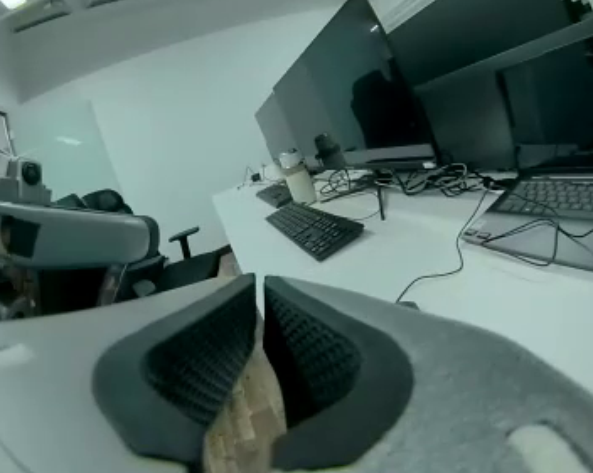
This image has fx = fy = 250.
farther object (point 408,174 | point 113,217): Point 408,174.
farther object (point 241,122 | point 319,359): Point 241,122.
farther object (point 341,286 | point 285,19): Point 285,19.
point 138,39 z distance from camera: 1.903m.
